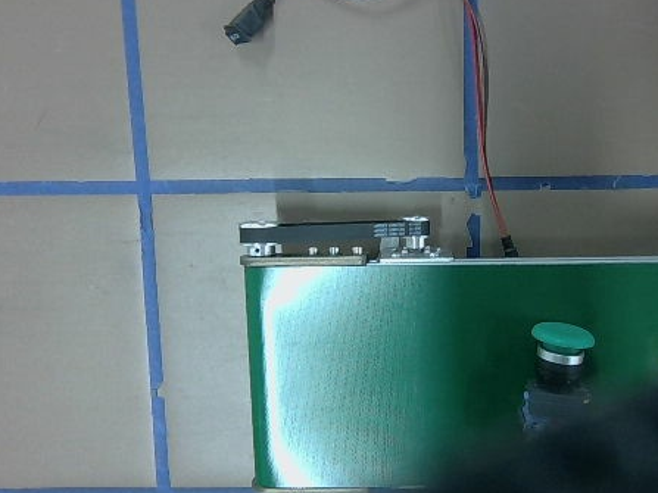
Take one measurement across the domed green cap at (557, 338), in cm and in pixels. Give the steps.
True size ≈ 3.7 cm
Edges: (535, 338), (593, 338)
Size in pixels = 593 - 535 = 58 px
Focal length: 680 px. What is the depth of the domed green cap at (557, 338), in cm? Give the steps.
Distance from the camera = focal length · true size / size in pixels = 680 · 3.7 / 58 = 43.4 cm
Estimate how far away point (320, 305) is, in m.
0.43
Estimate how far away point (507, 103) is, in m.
0.49
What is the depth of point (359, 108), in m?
0.49
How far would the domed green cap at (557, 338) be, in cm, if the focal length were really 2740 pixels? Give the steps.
Distance from the camera = focal length · true size / size in pixels = 2740 · 3.7 / 58 = 174.8 cm
